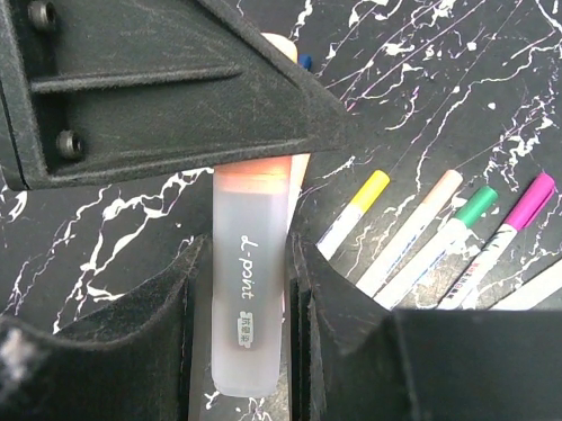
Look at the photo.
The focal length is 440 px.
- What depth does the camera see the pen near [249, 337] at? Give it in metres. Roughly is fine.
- 0.14 m
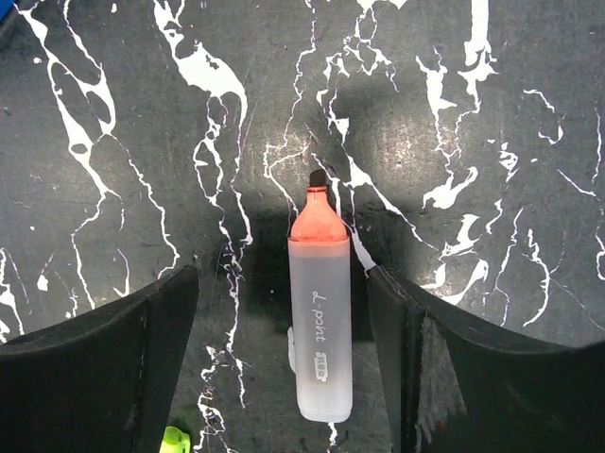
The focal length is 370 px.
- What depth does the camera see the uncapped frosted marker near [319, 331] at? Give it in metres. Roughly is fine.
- 0.15 m
